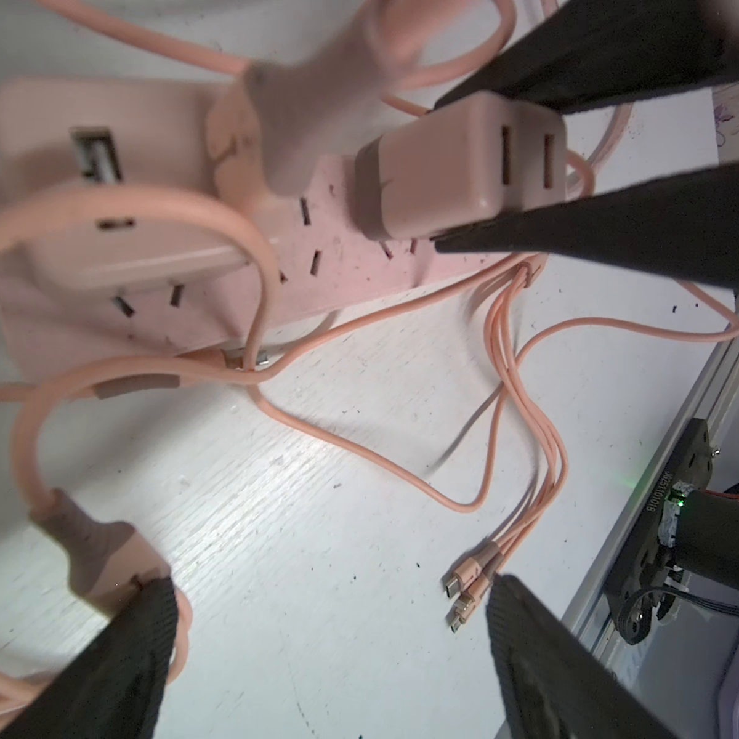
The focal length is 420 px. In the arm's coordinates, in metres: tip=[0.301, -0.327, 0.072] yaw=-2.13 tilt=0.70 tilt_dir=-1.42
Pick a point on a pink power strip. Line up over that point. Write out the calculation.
Pink power strip: at (339, 270)
Where the gripper would land: (240, 510)
Gap right in the picture ≈ 0.022 m
Gap up in the picture ≈ 0.076 m
Picture right, in the arm's axes = (cos(yaw), sin(yaw)) = (cos(-2.13), sin(-2.13)) = (-0.531, -0.848)
Picture up, in the arm's axes = (-sin(yaw), cos(yaw)) = (0.848, -0.531)
Move = gap right × picture right + gap up × picture up = 0.022 × (-0.531, -0.848) + 0.076 × (0.848, -0.531) = (0.053, -0.059) m
Goal = tip + move = (0.301, -0.327) + (0.053, -0.059) = (0.354, -0.386) m
Length of the move = √(0.053² + (-0.059)²) = 0.079 m
Lined up to begin with (within 0.02 m)? 0.079 ≥ 0.02, so no
